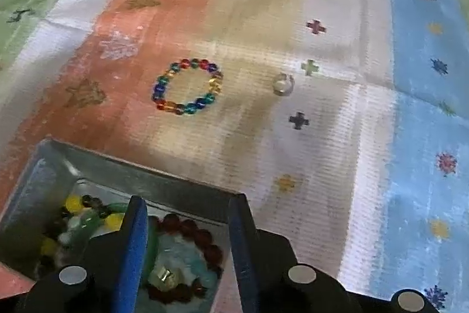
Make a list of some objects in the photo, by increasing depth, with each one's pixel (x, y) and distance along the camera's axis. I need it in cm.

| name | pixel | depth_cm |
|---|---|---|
| silver ring | [283, 84] | 31.0 |
| colorful bead bracelet | [215, 80] | 32.0 |

